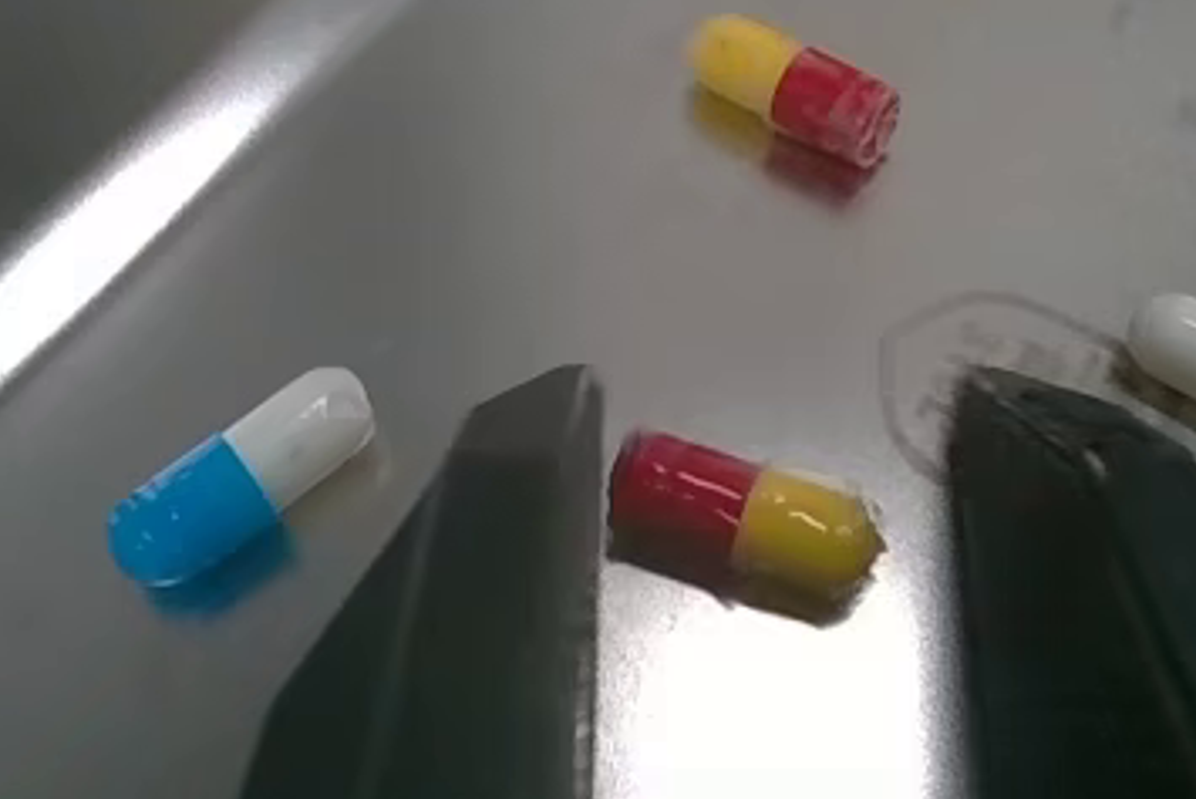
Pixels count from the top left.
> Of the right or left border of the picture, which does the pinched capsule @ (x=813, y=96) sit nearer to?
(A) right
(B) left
A
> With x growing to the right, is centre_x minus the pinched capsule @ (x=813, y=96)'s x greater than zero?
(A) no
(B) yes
A
